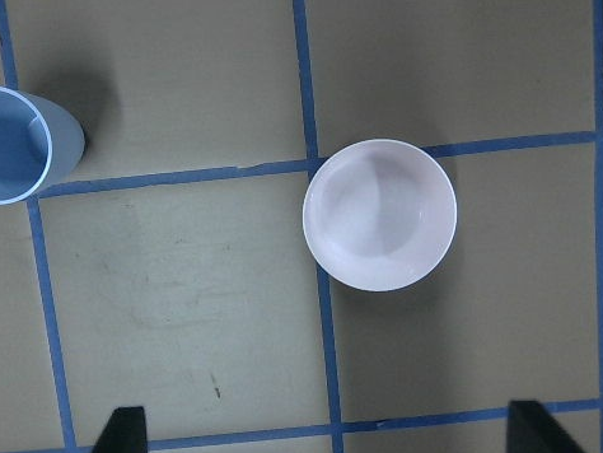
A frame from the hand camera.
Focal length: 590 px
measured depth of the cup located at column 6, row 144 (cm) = 47.2
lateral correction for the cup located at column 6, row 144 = left
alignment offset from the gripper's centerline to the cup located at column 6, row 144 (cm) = 23.1 left, 7.0 up
